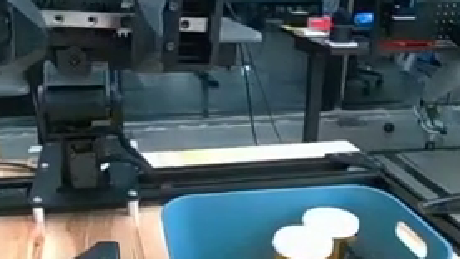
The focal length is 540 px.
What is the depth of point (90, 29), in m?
0.30
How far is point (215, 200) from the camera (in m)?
0.48
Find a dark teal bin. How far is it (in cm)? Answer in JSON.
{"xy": [220, 226], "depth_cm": 48.9}
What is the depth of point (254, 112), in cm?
364.4
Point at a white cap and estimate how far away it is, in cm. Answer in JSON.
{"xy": [334, 221], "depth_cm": 45.4}
